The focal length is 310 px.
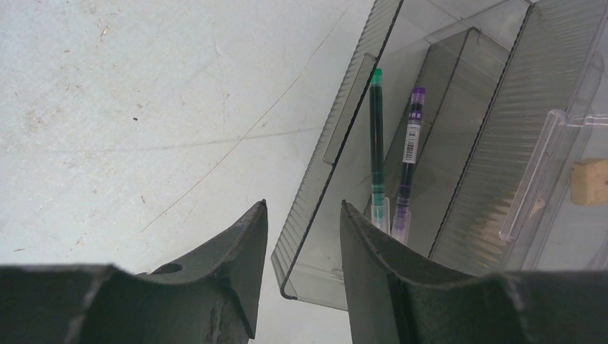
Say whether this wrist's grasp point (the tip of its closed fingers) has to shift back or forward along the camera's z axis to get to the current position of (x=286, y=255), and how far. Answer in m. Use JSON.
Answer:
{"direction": "forward", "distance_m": 0.050}

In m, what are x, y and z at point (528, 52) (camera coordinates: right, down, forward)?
(0.137, -0.074, 0.189)

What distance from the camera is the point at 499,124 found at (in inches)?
7.45

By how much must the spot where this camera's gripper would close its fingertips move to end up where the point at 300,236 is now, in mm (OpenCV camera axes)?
(-2, 23, 39)

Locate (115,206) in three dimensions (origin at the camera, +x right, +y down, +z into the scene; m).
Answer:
(-0.155, 0.028, 0.250)

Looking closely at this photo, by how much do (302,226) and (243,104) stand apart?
0.422ft

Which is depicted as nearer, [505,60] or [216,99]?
[505,60]

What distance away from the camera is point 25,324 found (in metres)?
0.030

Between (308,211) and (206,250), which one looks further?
(308,211)

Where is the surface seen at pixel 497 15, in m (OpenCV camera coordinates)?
(0.143, -0.117, 0.229)

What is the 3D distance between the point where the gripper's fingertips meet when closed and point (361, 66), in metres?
0.093

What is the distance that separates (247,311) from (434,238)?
0.500ft

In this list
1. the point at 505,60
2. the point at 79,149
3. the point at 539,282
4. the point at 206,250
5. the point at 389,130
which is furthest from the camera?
the point at 389,130

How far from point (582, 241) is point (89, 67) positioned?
1.286ft

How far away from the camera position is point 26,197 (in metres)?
0.233

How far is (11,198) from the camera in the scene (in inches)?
9.06

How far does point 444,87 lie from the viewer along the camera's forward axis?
0.255 m

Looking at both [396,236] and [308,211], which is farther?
[396,236]

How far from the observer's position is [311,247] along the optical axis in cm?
30.1

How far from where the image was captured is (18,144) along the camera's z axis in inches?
8.93

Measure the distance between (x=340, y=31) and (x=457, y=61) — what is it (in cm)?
10.5

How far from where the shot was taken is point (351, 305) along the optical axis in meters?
0.110

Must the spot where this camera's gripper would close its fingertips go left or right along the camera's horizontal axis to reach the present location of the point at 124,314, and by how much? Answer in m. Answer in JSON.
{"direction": "left", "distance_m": 0.020}

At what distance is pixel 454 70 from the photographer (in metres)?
0.253

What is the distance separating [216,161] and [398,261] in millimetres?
216

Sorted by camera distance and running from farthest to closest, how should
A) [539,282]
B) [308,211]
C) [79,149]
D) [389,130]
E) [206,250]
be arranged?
1. [389,130]
2. [79,149]
3. [308,211]
4. [206,250]
5. [539,282]

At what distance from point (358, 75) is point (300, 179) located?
5.05 inches
